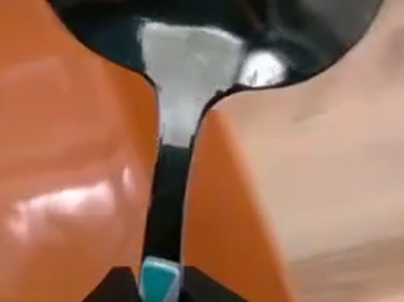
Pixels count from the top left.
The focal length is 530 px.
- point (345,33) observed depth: 10.9 centimeters.
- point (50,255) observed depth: 22.7 centimeters.
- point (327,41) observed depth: 10.8 centimeters.
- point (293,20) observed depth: 10.6 centimeters.
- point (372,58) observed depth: 29.8 centimeters.
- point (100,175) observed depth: 24.1 centimeters.
